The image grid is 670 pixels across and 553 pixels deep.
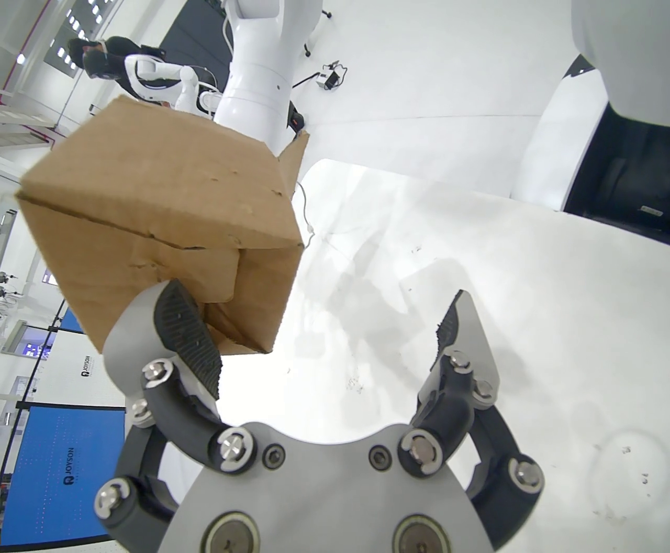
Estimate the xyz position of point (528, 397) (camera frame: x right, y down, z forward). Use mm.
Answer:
(175, 98, 207)

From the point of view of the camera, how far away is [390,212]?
0.37 metres

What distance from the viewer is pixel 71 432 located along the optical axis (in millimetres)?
2305

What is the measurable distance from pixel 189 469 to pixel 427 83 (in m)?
3.01

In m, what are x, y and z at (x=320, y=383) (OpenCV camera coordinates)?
(-0.009, 0.145, 0.364)

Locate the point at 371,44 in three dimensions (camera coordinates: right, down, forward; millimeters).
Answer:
(374, -1979, 1974)

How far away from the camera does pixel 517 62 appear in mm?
1053

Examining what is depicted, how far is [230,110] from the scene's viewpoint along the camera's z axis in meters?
0.27

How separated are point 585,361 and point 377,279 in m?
0.23

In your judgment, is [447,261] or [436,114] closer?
[447,261]

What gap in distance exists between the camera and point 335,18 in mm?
2717

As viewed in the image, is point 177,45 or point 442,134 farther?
point 177,45

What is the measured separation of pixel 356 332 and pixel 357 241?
0.14m

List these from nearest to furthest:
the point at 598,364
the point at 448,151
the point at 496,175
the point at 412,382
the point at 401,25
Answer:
the point at 598,364 → the point at 412,382 → the point at 496,175 → the point at 448,151 → the point at 401,25

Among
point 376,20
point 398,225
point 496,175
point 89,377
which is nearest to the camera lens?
point 398,225

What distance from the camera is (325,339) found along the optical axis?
0.38 meters

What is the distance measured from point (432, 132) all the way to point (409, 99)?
38.1 cm

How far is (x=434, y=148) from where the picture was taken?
4.033 feet

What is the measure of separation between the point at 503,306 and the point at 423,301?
0.08 m

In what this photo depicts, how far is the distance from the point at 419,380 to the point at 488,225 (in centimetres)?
18.9

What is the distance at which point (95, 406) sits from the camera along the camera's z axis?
268.5 centimetres

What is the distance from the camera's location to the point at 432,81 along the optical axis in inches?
54.24

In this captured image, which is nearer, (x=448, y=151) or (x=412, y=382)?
(x=412, y=382)
